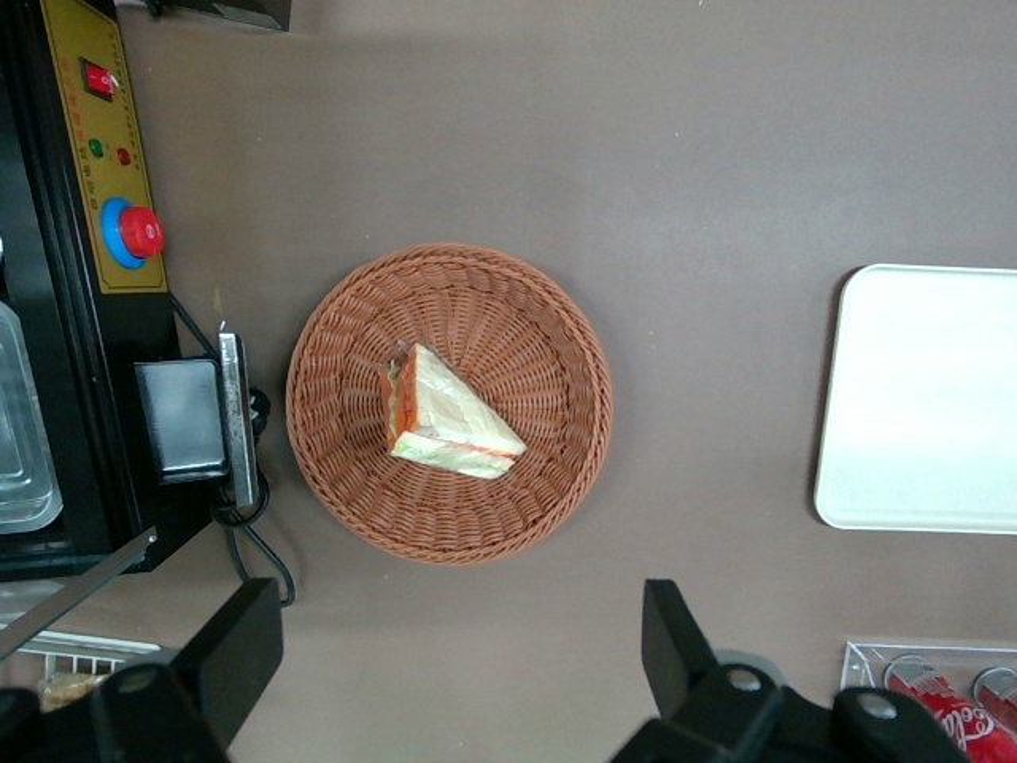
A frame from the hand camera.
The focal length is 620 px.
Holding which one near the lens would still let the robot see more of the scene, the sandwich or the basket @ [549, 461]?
the sandwich

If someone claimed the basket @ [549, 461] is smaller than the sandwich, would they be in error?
yes

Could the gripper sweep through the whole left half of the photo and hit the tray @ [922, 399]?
no

